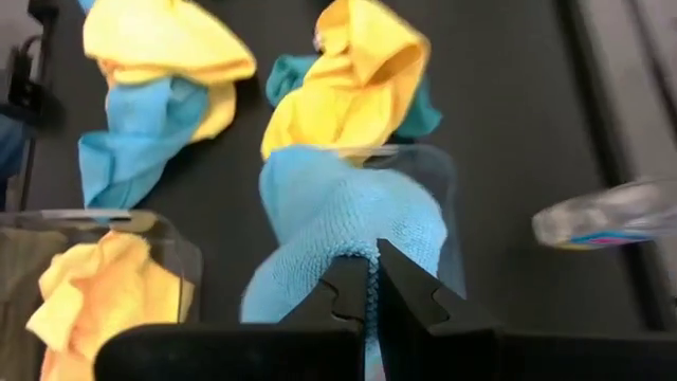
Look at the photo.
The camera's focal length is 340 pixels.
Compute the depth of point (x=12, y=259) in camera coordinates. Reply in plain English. 37.1 centimeters, roughly.
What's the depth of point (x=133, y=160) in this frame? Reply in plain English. Point (x=133, y=160) sits about 36.8 centimeters away.
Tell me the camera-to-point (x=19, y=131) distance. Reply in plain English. Point (x=19, y=131) sits about 43.2 centimeters away.
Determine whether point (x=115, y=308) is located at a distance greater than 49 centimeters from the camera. no
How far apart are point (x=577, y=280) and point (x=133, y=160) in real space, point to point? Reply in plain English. About 52.8 centimeters, straight-line.
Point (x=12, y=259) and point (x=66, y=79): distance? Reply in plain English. 22.8 centimeters or so.
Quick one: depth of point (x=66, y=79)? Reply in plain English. Estimated at 43.7 centimeters.
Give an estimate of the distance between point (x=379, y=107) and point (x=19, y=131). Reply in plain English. Approximately 45.5 centimeters.
